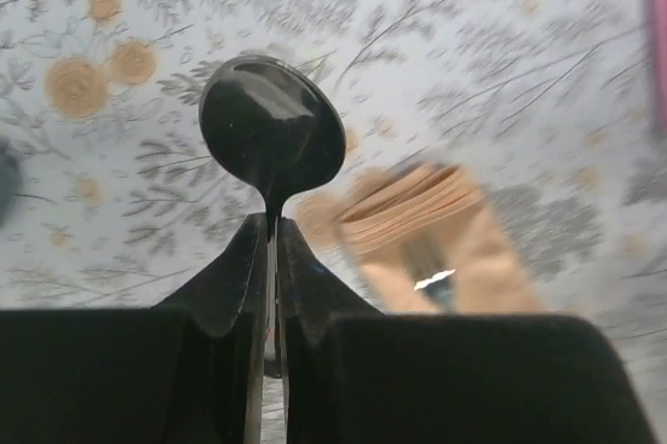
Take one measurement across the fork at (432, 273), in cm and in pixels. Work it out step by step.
Real span ≈ 2.4 cm
Opposite edges: (414, 286), (444, 266)
Apparent span = √((444 − 414)² + (286 − 266)²) = 36 px
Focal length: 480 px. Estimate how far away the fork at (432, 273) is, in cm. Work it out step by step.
Distance = focal length × real span ÷ apparent span = 480 × 2.4 ÷ 36 = 32.0 cm
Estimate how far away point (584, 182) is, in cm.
31.4
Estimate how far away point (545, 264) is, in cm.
32.4
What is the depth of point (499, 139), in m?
0.309
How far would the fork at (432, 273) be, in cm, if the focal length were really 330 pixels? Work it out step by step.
Distance = focal length × real span ÷ apparent span = 330 × 2.4 ÷ 36 = 22.0 cm
